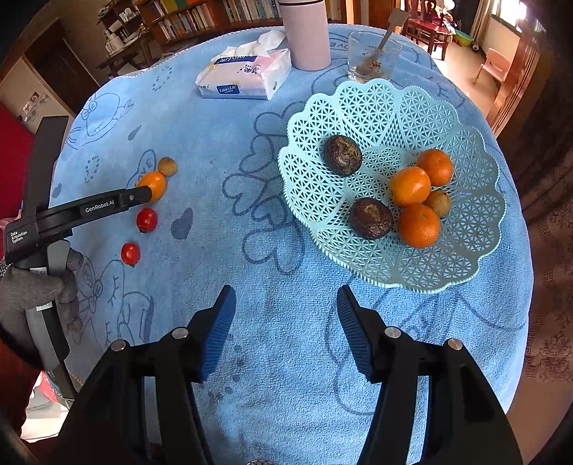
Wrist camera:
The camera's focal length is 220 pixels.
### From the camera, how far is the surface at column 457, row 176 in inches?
7.0 inches

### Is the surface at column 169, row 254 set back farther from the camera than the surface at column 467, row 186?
yes

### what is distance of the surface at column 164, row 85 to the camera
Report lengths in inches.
13.5 inches

